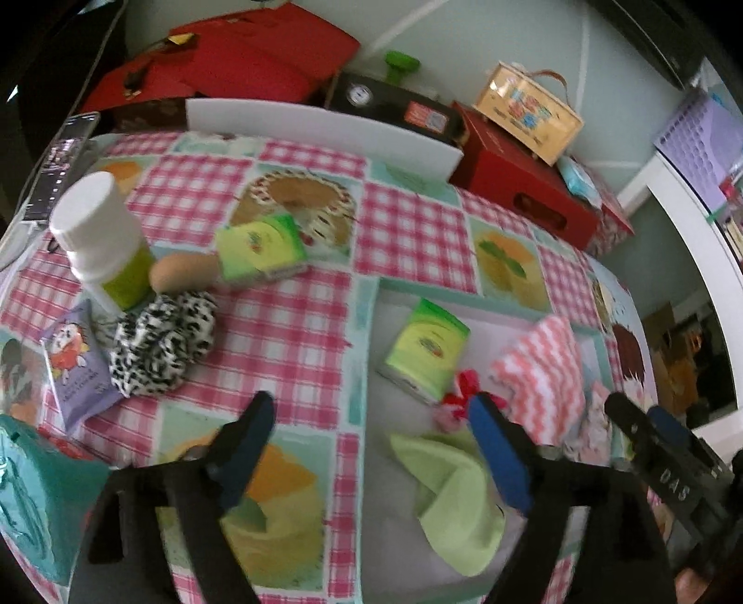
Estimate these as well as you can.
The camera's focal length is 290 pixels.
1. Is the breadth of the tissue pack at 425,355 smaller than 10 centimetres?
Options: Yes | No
Yes
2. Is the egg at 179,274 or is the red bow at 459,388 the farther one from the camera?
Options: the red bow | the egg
the red bow
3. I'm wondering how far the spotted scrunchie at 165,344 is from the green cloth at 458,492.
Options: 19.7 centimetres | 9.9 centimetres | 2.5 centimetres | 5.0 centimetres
19.7 centimetres
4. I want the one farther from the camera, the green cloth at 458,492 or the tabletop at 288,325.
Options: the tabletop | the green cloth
the tabletop
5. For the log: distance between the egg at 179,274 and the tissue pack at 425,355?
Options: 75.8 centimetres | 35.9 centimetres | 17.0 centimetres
17.0 centimetres
